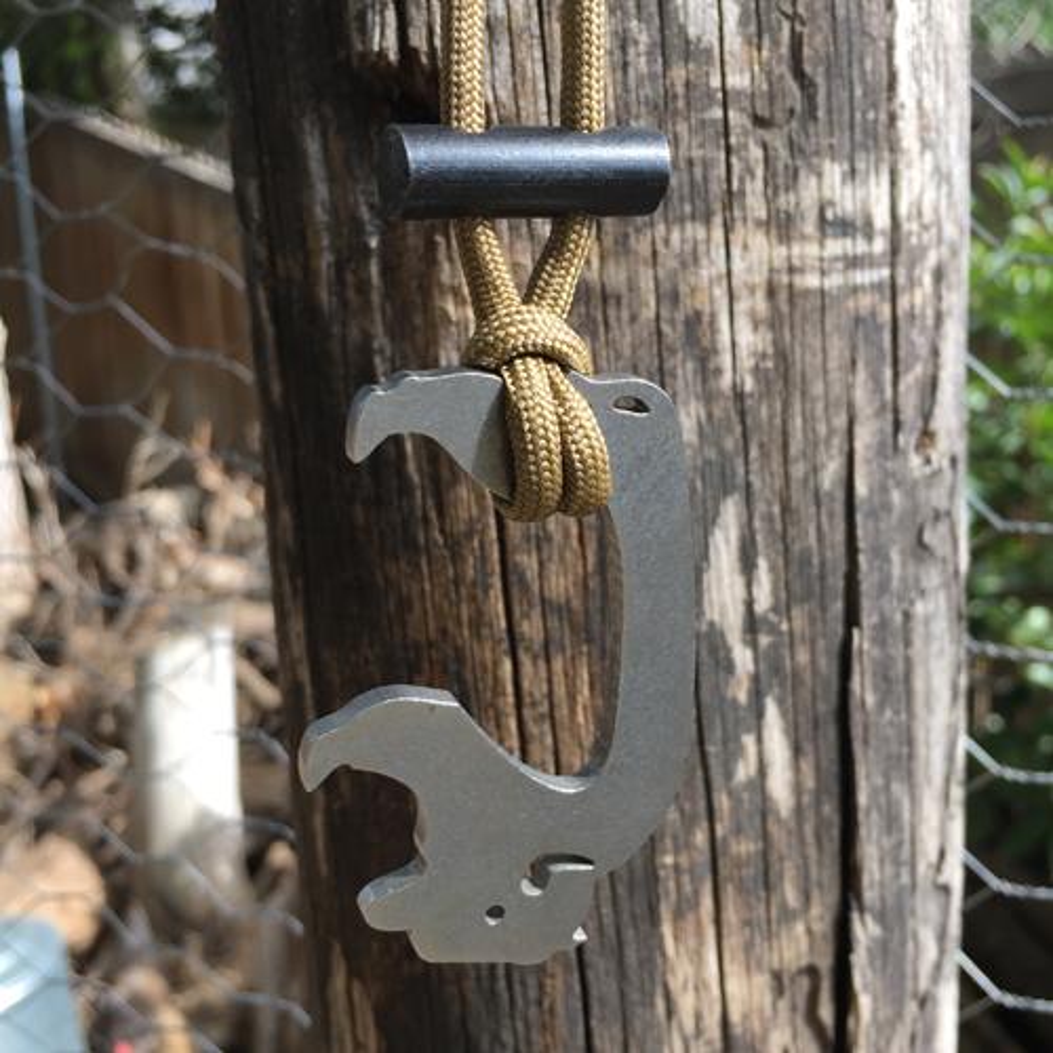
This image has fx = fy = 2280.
At its longest, the black cylindrical rod measures roughly 2.7 cm.
Relative to the camera, the black cylindrical rod sits at a depth of 21.1 cm.
